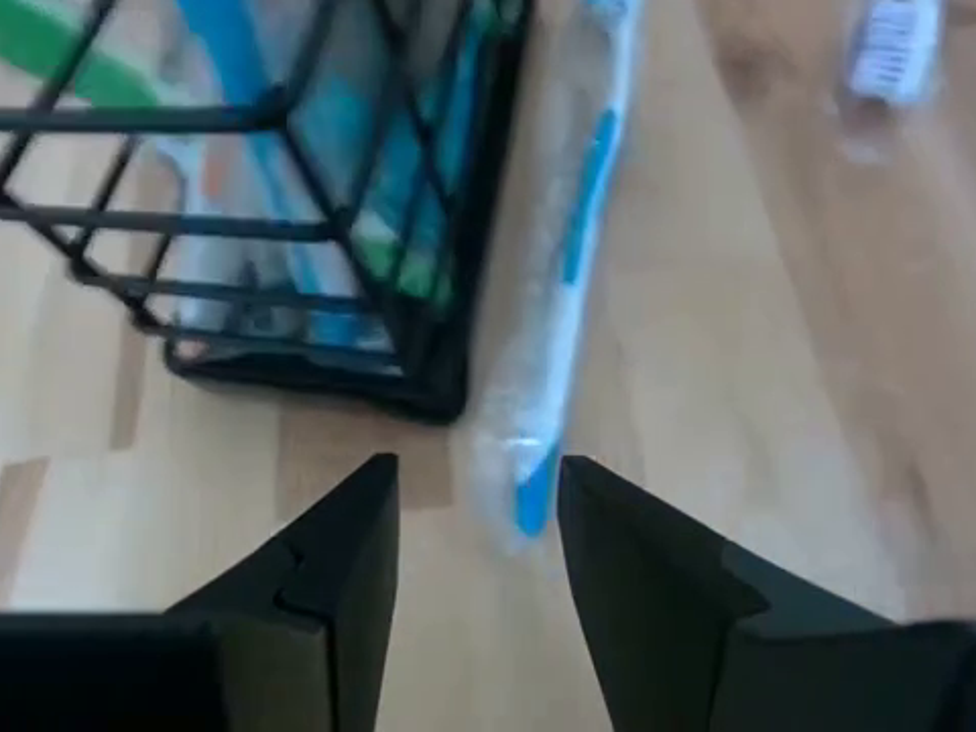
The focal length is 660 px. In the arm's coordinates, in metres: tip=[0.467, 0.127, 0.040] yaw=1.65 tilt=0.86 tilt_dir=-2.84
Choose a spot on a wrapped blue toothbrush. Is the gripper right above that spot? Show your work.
Wrapped blue toothbrush: pixel (556, 306)
Where the gripper would land: (516, 541)
Error right in the image ≈ 0.014 m
Error up in the image ≈ 0.058 m
Image right, in the arm's axes = (cos(yaw), sin(yaw)) = (cos(1.65), sin(1.65)) = (-0.079, 0.997)
Image up, in the arm's axes = (-sin(yaw), cos(yaw)) = (-0.997, -0.079)
Move = error right * image right + error up * image up = 0.014 * (-0.079, 0.997) + 0.058 * (-0.997, -0.079) = (-0.059, 0.009) m
Target = tip + move = (0.467, 0.127) + (-0.059, 0.009) = (0.408, 0.136) m
Length of the move = sqrt((-0.059)^2 + 0.009^2) = 0.060 m
Lined up (within 0.02 m)? 0.060 >= 0.02, so no
